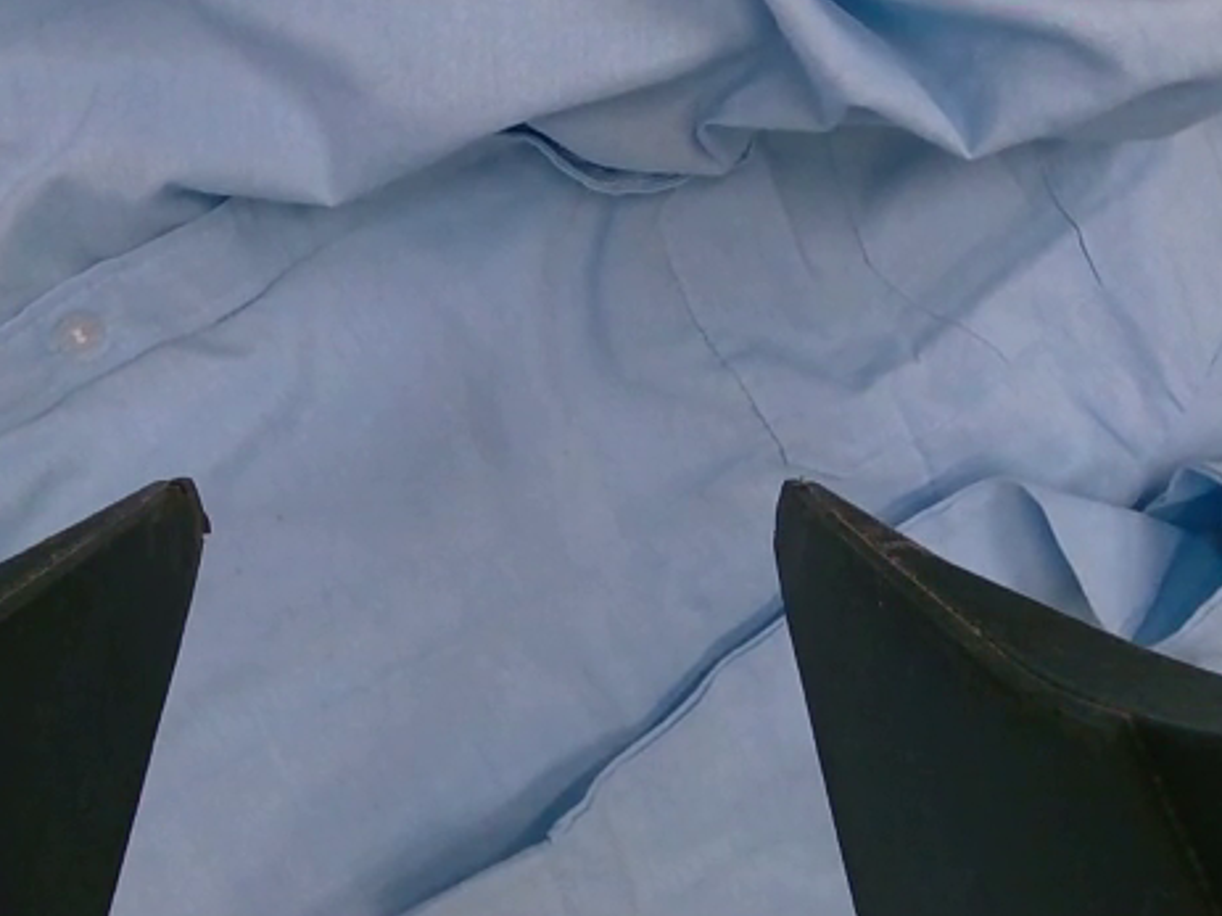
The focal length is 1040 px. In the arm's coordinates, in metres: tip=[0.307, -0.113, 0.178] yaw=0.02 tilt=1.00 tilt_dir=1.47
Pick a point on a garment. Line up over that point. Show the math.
Garment: at (135, 167)
Where the gripper would land: (410, 501)
Error right in the image: about -0.070 m
Error up in the image: about 0.081 m
Image right, in the arm's axes = (cos(yaw), sin(yaw)) = (cos(0.02), sin(0.02)) = (1.000, 0.020)
Image up, in the arm's axes = (-sin(yaw), cos(yaw)) = (-0.020, 1.000)
Move = error right * image right + error up * image up = -0.070 * (1.000, 0.020) + 0.081 * (-0.020, 1.000) = (-0.072, 0.080) m
Goal = tip + move = (0.307, -0.113) + (-0.072, 0.080) = (0.235, -0.033) m
Length of the move = sqrt((-0.072)^2 + 0.080^2) = 0.108 m
Lined up before the move (within 0.02 m)? 0.108 >= 0.02, so no
